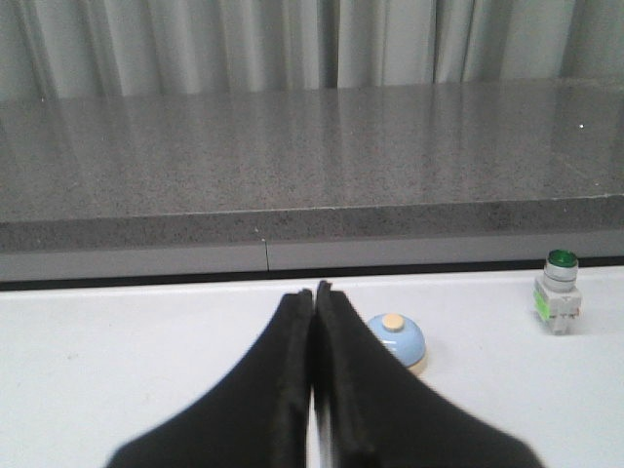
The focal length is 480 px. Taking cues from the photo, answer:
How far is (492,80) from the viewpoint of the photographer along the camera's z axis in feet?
3.746

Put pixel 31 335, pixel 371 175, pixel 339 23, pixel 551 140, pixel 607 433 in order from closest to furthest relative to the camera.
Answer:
1. pixel 607 433
2. pixel 31 335
3. pixel 371 175
4. pixel 551 140
5. pixel 339 23

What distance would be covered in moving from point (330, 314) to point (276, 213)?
42.2cm

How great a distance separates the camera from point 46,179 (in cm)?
64.5

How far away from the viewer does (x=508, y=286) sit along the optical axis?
54.0 cm

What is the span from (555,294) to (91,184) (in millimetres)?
549

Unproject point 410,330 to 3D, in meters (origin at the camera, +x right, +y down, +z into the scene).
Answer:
(0.088, 0.106, 0.430)

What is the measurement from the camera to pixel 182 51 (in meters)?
1.085

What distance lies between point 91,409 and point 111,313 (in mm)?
135

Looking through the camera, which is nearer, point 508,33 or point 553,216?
point 553,216

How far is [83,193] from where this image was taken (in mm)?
593

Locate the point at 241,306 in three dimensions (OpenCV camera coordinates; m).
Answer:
(-0.079, 0.104, 0.528)

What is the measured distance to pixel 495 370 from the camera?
1.410 feet

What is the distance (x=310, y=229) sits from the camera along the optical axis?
535mm

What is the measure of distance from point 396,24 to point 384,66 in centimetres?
9.2

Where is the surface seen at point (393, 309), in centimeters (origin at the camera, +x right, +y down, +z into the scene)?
(8.6, 10.4, 51.4)

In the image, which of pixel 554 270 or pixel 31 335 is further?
pixel 31 335

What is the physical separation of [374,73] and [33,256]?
32.52 inches

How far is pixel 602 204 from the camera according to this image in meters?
0.518

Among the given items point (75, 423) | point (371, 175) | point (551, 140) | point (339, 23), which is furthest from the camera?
point (339, 23)

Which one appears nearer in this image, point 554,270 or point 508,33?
point 554,270

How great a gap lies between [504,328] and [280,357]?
447 mm

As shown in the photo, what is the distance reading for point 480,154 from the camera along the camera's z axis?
654 millimetres
